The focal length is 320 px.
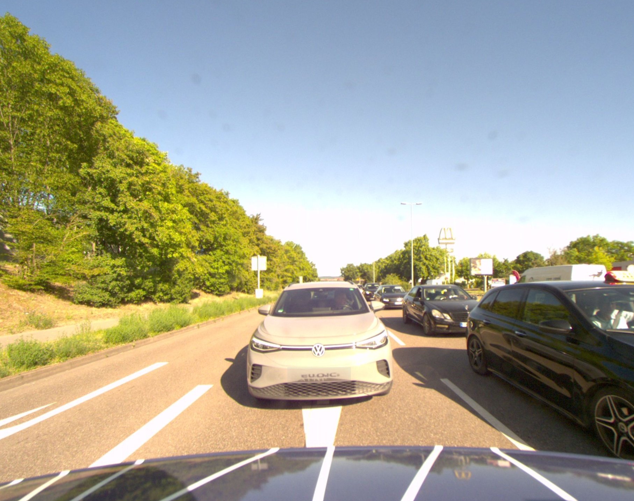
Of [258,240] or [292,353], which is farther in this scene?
[258,240]

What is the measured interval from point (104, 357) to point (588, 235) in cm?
8048

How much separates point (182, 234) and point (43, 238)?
698 centimetres

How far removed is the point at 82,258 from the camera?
1705 cm

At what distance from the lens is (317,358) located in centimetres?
348

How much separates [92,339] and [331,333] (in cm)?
744

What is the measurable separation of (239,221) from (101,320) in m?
22.4

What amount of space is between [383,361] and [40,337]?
37.0 feet

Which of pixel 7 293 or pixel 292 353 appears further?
pixel 7 293

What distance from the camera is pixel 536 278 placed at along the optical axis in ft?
62.3

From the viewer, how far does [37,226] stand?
16655 mm

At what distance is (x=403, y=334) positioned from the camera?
9886 mm

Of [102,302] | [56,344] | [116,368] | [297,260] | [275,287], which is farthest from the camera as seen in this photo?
[297,260]

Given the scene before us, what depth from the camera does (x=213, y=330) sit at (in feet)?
42.1

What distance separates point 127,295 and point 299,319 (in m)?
15.7

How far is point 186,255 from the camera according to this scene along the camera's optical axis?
21.3 m

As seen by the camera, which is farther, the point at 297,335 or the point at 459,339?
the point at 459,339

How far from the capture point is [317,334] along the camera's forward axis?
4.04 meters

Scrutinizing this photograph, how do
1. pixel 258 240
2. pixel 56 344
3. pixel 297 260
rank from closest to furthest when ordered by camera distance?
1. pixel 56 344
2. pixel 258 240
3. pixel 297 260

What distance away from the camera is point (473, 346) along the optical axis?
499 cm

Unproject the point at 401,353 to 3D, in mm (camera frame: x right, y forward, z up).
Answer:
(2009, 7222, -2428)

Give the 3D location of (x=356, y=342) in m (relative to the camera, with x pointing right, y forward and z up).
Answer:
(0.49, 3.80, -1.13)

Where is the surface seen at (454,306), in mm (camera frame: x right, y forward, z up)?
(4026, 8928, -1633)
